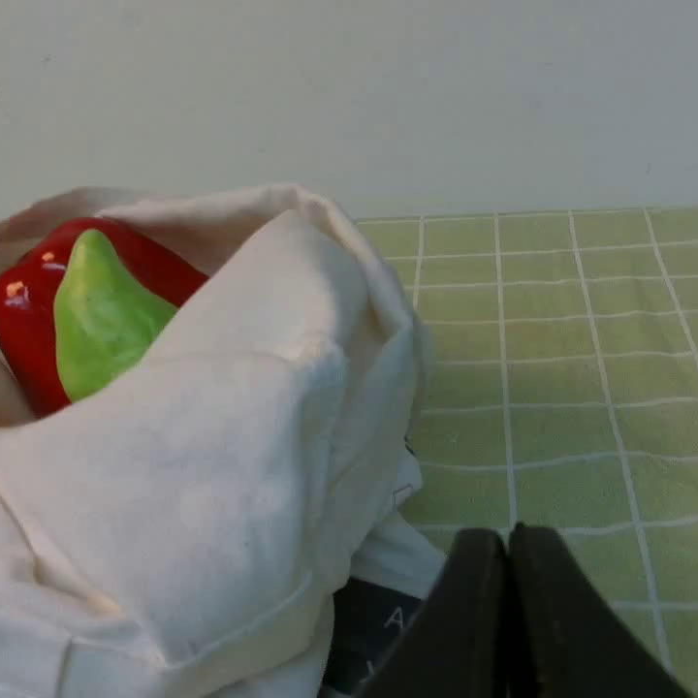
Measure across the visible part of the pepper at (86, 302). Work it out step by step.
Actual size ≈ 6.8 cm
Edge pixels: (10, 367), (158, 243)
Size in pixels = √((158 - 10)² + (367 - 243)²) = 193 px
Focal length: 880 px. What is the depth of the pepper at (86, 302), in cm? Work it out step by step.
Depth = focal length · actual size / size in pixels = 880 · 6.8 / 193 = 31.0 cm
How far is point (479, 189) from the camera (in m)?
0.578
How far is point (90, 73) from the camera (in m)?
0.532
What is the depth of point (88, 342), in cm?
25.0
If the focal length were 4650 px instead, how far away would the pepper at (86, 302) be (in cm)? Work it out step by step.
Depth = focal length · actual size / size in pixels = 4650 · 6.8 / 193 = 163.8 cm
